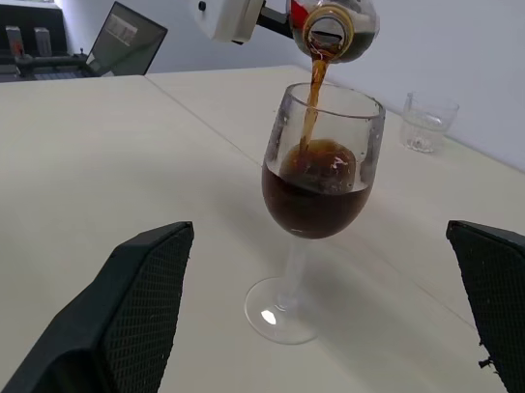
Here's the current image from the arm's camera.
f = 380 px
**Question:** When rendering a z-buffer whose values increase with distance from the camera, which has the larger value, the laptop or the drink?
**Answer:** The laptop.

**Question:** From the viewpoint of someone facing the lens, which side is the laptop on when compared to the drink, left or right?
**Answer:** Right.

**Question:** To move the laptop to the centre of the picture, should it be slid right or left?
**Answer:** Right.

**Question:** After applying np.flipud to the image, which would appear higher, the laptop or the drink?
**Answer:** The drink.

